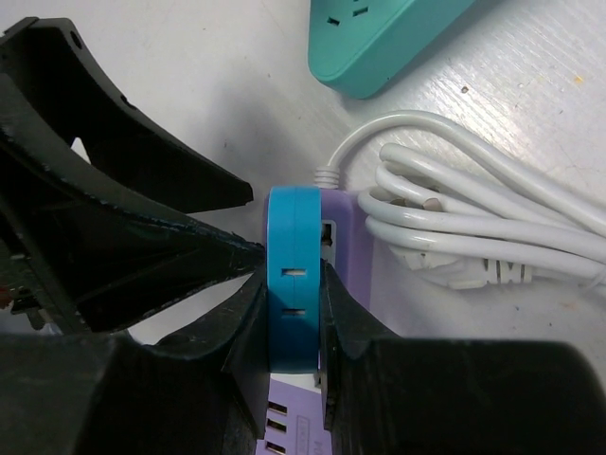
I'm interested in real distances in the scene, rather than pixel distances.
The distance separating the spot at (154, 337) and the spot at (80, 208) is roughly 175mm.
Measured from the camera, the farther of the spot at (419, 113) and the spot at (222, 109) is the spot at (222, 109).
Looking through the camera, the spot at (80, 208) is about 128mm away.
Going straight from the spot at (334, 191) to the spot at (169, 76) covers 167mm.
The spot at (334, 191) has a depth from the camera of 167mm.
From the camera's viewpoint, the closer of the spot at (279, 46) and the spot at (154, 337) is the spot at (279, 46).
